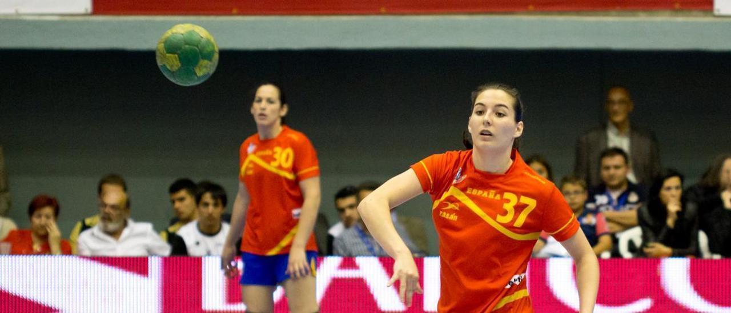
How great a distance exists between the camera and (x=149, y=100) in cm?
2016

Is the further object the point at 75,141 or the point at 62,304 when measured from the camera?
the point at 75,141

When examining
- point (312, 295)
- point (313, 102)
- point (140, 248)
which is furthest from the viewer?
point (313, 102)

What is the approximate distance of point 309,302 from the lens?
12.1 metres

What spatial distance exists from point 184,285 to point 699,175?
708cm

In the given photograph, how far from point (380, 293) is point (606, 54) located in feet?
20.5

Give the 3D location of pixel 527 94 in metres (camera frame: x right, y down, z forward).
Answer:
(1.64, -0.63, 19.67)

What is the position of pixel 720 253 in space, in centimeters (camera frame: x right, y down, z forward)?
(272, 75, 1486)

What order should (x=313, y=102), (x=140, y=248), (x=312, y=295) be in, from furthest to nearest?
(x=313, y=102) > (x=140, y=248) > (x=312, y=295)

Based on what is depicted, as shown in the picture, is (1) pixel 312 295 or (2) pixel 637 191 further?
(2) pixel 637 191

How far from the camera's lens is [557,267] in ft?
45.8

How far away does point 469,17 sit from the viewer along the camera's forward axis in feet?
56.7

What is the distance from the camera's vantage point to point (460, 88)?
19.8 metres

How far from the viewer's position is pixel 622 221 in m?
16.1

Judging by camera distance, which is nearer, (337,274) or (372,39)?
(337,274)

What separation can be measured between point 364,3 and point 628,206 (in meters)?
3.15

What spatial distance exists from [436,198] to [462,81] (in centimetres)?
1196

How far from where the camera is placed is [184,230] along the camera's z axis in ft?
53.2

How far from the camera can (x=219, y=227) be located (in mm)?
16109

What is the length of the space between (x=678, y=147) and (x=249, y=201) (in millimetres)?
8024

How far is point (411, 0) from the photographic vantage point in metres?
17.6

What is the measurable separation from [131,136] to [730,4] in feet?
21.2

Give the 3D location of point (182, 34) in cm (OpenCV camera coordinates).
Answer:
(-124, -82, 1310)
